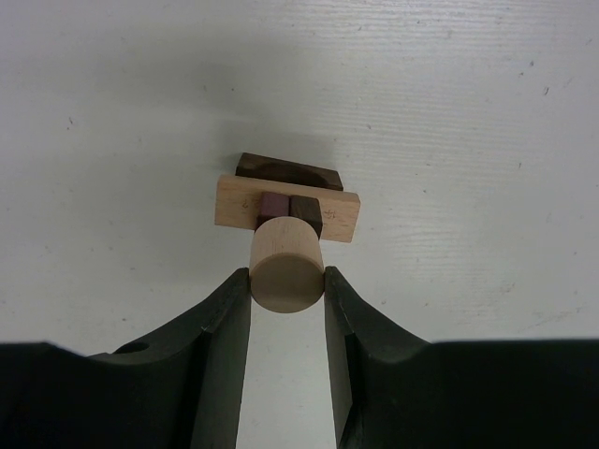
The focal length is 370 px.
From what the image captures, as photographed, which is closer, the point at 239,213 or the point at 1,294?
the point at 239,213

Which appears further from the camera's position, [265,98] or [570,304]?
[570,304]

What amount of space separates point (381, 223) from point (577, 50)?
14.4 cm

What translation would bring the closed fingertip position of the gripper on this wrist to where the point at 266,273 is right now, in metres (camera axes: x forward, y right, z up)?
(-0.008, -0.008, 0.002)

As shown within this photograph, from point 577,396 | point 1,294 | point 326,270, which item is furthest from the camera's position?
point 1,294

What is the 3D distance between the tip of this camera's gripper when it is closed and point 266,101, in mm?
111

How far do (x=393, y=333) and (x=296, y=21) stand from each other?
174 millimetres

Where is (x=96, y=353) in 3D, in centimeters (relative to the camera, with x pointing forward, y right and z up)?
(29.4, -16.4, -10.1)

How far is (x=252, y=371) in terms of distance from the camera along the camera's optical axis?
0.307 metres

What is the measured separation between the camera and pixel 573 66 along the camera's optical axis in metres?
0.206

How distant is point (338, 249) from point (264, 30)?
0.142 metres

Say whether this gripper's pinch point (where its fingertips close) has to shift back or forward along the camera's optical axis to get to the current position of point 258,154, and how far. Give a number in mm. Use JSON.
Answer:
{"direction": "forward", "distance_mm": 75}

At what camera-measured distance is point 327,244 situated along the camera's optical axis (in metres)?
0.254

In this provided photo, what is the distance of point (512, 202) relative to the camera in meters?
0.243

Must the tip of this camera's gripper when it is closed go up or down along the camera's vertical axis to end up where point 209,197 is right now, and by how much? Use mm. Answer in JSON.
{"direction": "up", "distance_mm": 38}

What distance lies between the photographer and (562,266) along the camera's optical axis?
0.266m

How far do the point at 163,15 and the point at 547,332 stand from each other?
349mm

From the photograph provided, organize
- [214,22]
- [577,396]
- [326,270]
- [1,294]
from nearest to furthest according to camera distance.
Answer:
[577,396]
[326,270]
[214,22]
[1,294]

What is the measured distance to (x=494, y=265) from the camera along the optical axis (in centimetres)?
26.5

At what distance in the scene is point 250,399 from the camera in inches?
12.72

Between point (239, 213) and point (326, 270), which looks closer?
point (326, 270)

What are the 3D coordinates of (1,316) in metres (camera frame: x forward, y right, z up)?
(0.275, -0.225, -0.067)

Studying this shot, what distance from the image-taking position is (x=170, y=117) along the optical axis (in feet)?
0.698

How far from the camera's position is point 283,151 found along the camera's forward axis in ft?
0.734

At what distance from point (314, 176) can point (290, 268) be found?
8.8 cm

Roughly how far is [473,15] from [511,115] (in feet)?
0.203

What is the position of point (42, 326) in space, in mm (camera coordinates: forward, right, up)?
(280, -198, -76)
